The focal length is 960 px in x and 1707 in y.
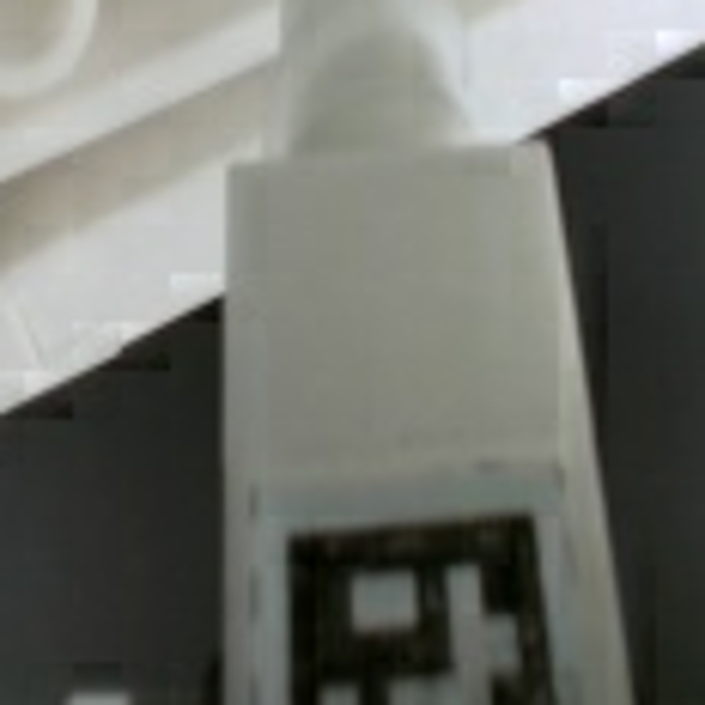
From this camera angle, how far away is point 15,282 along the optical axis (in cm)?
20.0

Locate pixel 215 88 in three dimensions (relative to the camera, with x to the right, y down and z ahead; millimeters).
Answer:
(-27, -30, 190)

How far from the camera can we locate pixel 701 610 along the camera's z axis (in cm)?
33.6

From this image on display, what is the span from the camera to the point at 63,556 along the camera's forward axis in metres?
0.28

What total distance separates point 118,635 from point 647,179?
17.4cm

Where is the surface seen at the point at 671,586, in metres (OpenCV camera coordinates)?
(0.109, 0.045, 0.328)

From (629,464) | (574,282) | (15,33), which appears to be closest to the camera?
(15,33)

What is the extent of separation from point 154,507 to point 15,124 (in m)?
0.11

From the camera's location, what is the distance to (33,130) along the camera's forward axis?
0.600 feet

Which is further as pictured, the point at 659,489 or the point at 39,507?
the point at 659,489

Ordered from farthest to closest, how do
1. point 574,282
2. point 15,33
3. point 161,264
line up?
point 574,282
point 161,264
point 15,33

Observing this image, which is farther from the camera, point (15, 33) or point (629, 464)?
point (629, 464)

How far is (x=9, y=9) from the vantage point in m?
0.18

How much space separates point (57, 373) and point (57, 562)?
8.2 centimetres

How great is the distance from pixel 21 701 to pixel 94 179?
0.15 meters

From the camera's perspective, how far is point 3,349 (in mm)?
206

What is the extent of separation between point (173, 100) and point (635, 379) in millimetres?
154

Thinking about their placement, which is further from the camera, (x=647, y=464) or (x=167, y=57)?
(x=647, y=464)

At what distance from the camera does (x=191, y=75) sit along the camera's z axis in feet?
0.60

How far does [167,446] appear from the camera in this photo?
0.27 m

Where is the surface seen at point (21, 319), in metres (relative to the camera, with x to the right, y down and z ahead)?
(-0.069, -0.004, 0.203)

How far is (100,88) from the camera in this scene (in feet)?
0.59

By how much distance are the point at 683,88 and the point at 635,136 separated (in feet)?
0.04
